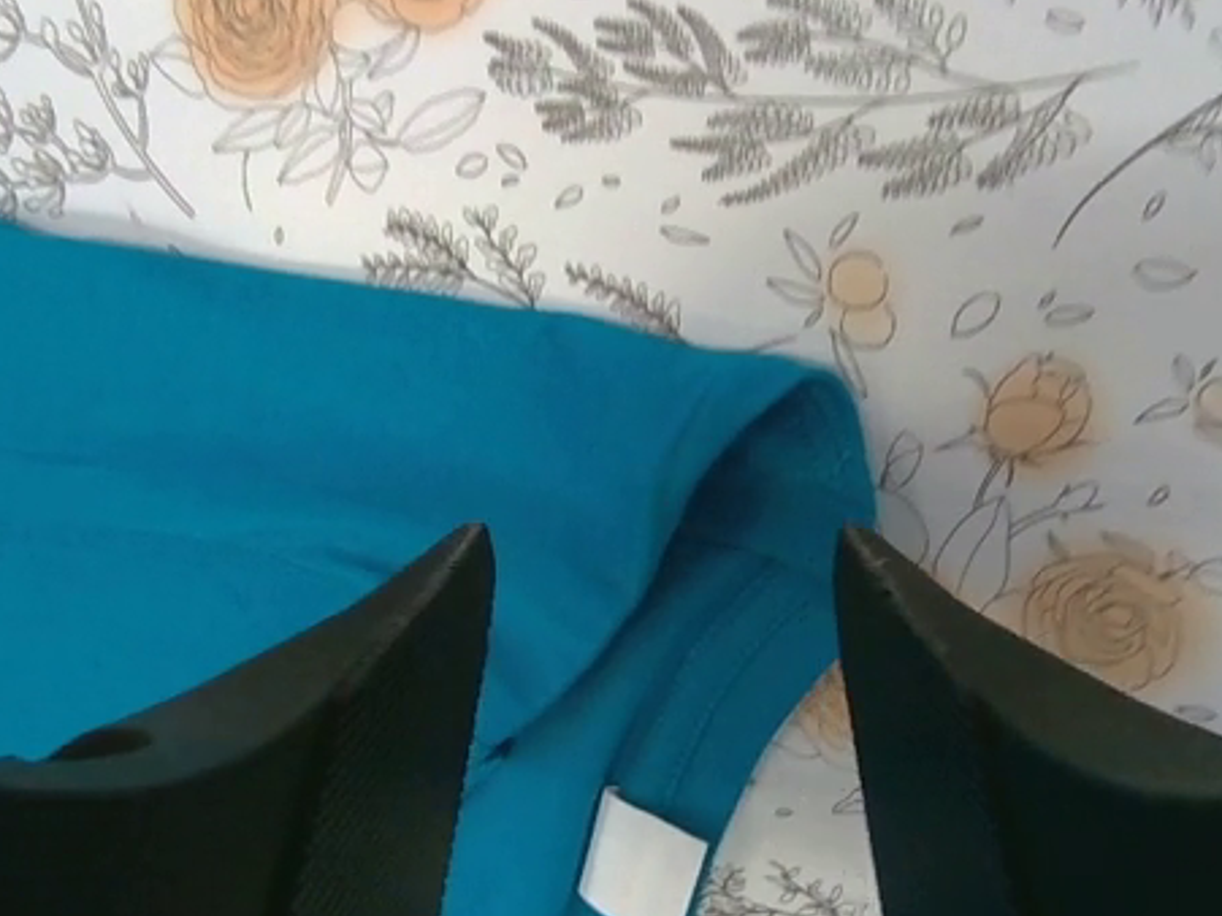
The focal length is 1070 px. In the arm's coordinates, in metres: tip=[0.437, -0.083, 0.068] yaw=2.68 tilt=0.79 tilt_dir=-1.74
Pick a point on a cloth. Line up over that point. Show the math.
Cloth: at (77, 440)
Going straight down, the gripper lands at: (741, 481)
Offset right in the picture ~ -0.153 m
Offset up in the picture ~ 0.001 m
Picture right, in the arm's axes = (cos(yaw), sin(yaw)) = (cos(2.68), sin(2.68)) = (-0.895, 0.445)
Picture up, in the arm's axes = (-sin(yaw), cos(yaw)) = (-0.445, -0.895)
Move = offset right * picture right + offset up * picture up = -0.153 * (-0.895, 0.445) + 0.001 * (-0.445, -0.895) = (0.136, -0.069) m
New position = tip + move = (0.437, -0.083) + (0.136, -0.069) = (0.573, -0.152) m
Distance to move = sqrt(0.136**2 + (-0.069)**2) = 0.153 m
Lined up before the move (within 0.02 m)? 0.153 >= 0.02, so no
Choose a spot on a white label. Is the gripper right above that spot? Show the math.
White label: at (643, 860)
Going straight down, the gripper lands at: (741, 481)
Offset right in the picture ~ -0.022 m
Offset up in the picture ~ -0.082 m
Picture right, in the arm's axes = (cos(yaw), sin(yaw)) = (cos(2.68), sin(2.68)) = (-0.895, 0.445)
Picture up, in the arm's axes = (-sin(yaw), cos(yaw)) = (-0.445, -0.895)
Move = offset right * picture right + offset up * picture up = -0.022 * (-0.895, 0.445) + (-0.082) * (-0.445, -0.895) = (0.056, 0.064) m
New position = tip + move = (0.437, -0.083) + (0.056, 0.064) = (0.493, -0.019) m
Distance to move = sqrt(0.056**2 + 0.064**2) = 0.085 m
Lined up (within 0.02 m)? 0.085 >= 0.02, so no
